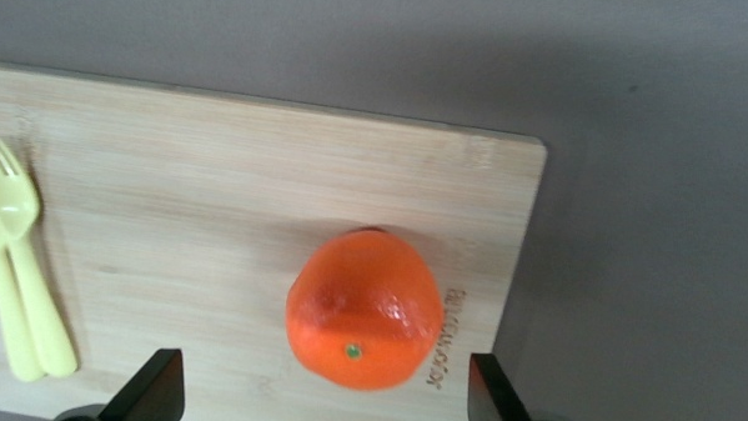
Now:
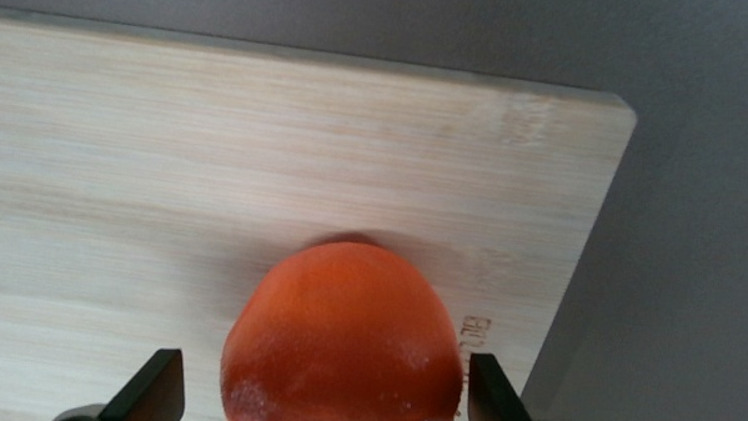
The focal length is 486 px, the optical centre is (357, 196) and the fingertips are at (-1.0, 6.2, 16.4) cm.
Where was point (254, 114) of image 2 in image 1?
[311, 148]
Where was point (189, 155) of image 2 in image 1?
[267, 174]
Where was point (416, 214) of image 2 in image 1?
[412, 213]
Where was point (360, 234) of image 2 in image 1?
[375, 227]
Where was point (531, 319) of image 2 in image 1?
[493, 290]
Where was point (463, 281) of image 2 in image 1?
[445, 262]
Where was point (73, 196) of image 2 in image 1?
[187, 201]
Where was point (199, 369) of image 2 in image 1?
[256, 333]
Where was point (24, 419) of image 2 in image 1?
[117, 379]
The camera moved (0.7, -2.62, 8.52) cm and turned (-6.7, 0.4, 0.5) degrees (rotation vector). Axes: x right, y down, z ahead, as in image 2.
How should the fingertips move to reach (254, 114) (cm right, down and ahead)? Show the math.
Same point in image 1: (311, 148)
Lens distortion: small
Without the rotation = (311, 148) rotated by (6.7, -0.4, -0.5) degrees = (306, 90)
Shift in x = 306 - 254 = 52 px
Pixels from centre = 306 - 357 = -51 px
Depth = (focal length * move right - pixels from centre * move ahead) / shift = (486 * 0.7 - (-51) * 8.52) / 52 = (340.2 - (-434.52)) / 52 = 774.72 / 52 = 14.9 cm
Right of the camera = (x - centre x) * depth / focal length = (254 - 357) * 14.9 / 486 = -3.2 cm
Down from the camera = (y - centre y) * depth / focal length = (114 - 196) * 14.9 / 486 = -2.5 cm
Offset = (right, down, depth) - fingertips = (-3.2, -2.5, 14.9) - (-1.0, 6.2, 16.4) = (-2.2, -8.7, -1.5) cm
Between the fingers? no
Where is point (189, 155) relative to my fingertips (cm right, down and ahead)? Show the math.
Same point in image 1: (267, 174)
Lens distortion: small
Without the rotation = (267, 174) rotated by (6.7, -0.4, -0.5) degrees = (262, 117)
Shift in x = 262 - 189 = 73 px
Pixels from centre = 262 - 357 = -95 px
Depth = (focal length * move right - pixels from centre * move ahead) / shift = (486 * 0.7 - (-95) * 8.52) / 73 = (340.2 - (-809.4)) / 73 = 1149.6 / 73 = 15.7 cm
Right of the camera = (x - centre x) * depth / focal length = (189 - 357) * 15.7 / 486 = -5.4 cm
Down from the camera = (y - centre y) * depth / focal length = (155 - 196) * 15.7 / 486 = -1.3 cm
Offset = (right, down, depth) - fingertips = (-5.4, -1.3, 15.7) - (-1.0, 6.2, 16.4) = (-4.4, -7.5, -0.7) cm
Between the fingers? no
